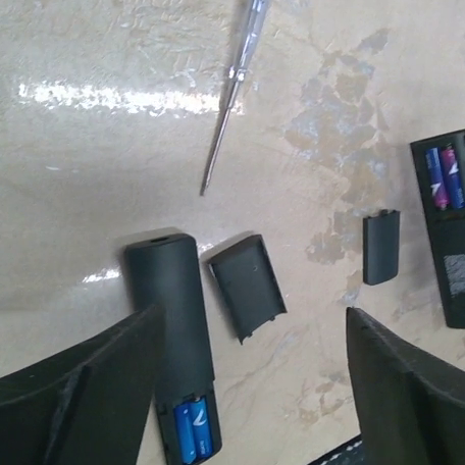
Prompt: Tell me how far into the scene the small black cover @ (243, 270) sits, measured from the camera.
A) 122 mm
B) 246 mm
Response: B) 246 mm

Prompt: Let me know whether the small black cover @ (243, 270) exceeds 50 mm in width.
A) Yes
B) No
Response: B) No

